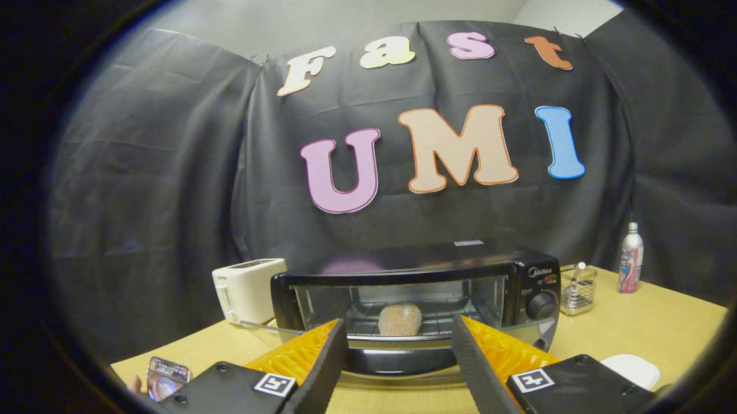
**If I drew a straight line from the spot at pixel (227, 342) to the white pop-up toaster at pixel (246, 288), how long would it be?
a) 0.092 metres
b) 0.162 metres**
b) 0.162 metres

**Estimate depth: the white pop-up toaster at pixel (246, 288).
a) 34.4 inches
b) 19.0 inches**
b) 19.0 inches

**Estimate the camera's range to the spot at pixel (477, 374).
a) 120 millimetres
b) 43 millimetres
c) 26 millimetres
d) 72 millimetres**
d) 72 millimetres

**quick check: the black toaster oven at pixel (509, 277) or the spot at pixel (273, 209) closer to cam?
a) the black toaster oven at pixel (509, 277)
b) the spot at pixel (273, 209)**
a) the black toaster oven at pixel (509, 277)

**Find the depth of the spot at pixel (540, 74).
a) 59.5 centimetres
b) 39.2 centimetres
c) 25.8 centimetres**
a) 59.5 centimetres

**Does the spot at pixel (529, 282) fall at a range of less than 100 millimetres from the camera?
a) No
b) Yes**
a) No

